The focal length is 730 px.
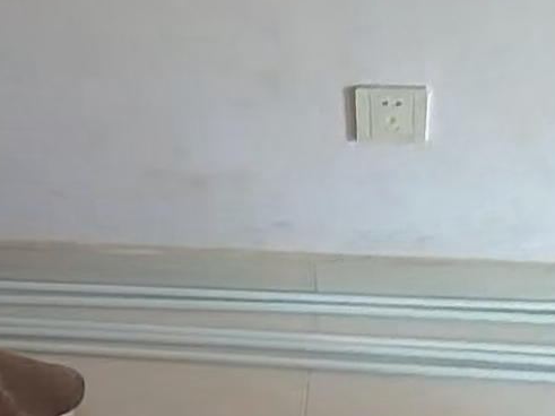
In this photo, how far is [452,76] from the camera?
0.840m

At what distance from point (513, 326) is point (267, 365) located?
390 millimetres

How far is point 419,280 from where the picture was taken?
1.114 meters

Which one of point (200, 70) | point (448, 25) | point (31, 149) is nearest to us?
point (448, 25)

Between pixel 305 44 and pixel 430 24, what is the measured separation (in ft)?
0.473

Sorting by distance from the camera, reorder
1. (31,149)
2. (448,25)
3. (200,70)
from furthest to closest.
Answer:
(31,149)
(200,70)
(448,25)

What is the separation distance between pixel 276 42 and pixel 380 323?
19.03 inches

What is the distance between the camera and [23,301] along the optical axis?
119.1 cm

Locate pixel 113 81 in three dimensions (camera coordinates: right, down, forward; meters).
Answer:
(-0.189, -0.149, 0.922)

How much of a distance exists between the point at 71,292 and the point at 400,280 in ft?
1.677

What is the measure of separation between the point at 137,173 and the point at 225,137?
143 millimetres

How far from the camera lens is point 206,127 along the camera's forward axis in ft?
3.117

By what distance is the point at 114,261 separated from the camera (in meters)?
1.155

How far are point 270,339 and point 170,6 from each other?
1.652ft

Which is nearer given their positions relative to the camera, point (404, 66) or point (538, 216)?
point (404, 66)

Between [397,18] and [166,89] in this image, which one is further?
[166,89]

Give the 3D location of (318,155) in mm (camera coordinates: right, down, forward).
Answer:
(57, -68, 953)

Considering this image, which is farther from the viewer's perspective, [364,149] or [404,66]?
[364,149]

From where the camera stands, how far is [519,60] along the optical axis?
81.7 centimetres

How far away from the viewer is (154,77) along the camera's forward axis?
911 mm

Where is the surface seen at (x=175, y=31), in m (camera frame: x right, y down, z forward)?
(-0.109, -0.199, 0.866)

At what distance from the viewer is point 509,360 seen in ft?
3.428

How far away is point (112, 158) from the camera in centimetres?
101.0
